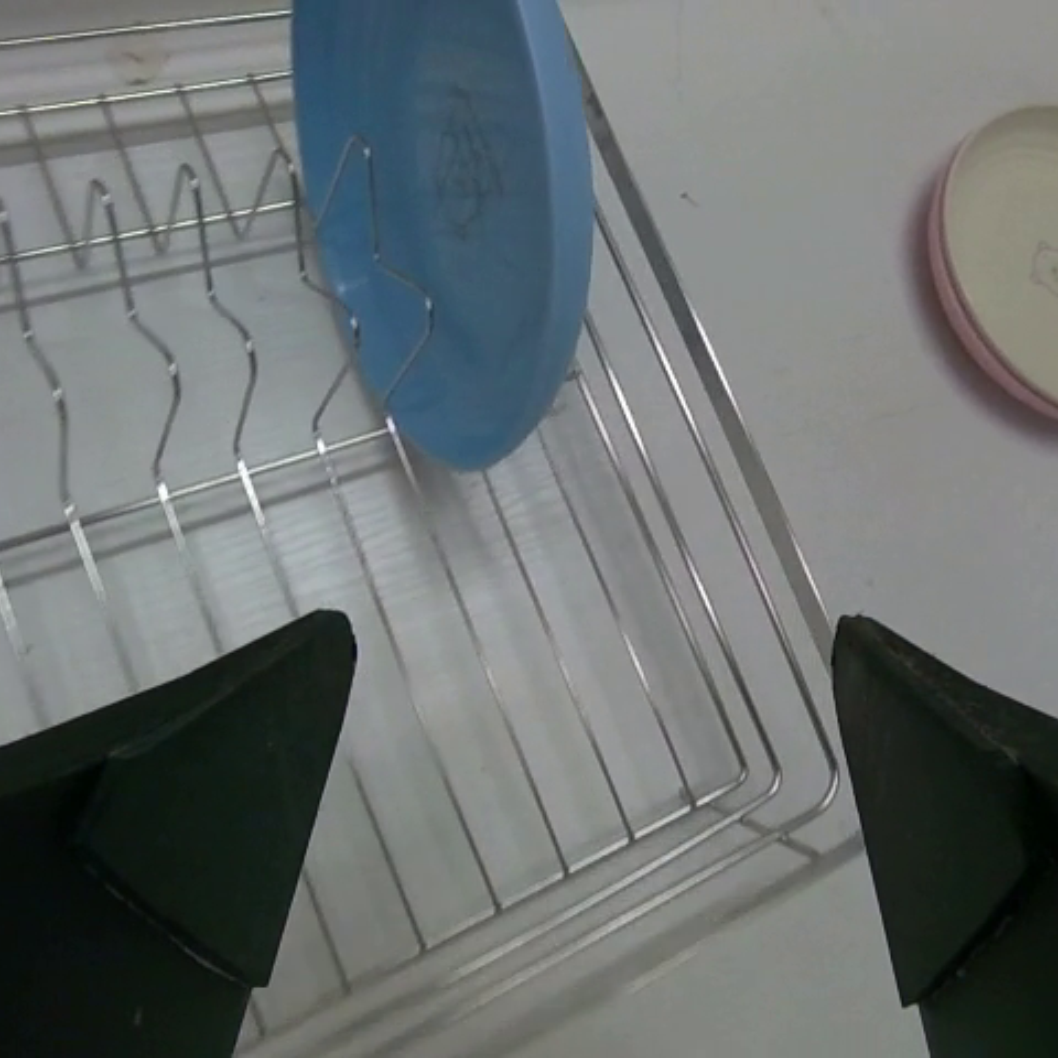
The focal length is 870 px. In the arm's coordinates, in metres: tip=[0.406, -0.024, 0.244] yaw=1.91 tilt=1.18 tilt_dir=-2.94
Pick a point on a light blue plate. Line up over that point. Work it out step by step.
Light blue plate: at (461, 89)
Spot straight below the gripper: (439, 718)
Gap right in the image: about -0.021 m (measured in the arm's xy plane; from this camera angle, the point appears right of the landing spot)
Gap up in the image: about 0.183 m
Image right, in the arm's axes = (cos(yaw), sin(yaw)) = (cos(1.91), sin(1.91)) = (-0.333, 0.943)
Image up, in the arm's axes = (-sin(yaw), cos(yaw)) = (-0.943, -0.333)
Move = gap right * image right + gap up * image up = -0.021 * (-0.333, 0.943) + 0.183 * (-0.943, -0.333) = (-0.166, -0.081) m
Goal = tip + move = (0.406, -0.024) + (-0.166, -0.081) = (0.240, -0.105) m
Length of the move = sqrt((-0.166)^2 + (-0.081)^2) = 0.185 m
Lined up to begin with (within 0.02 m)? 0.185 >= 0.02, so no
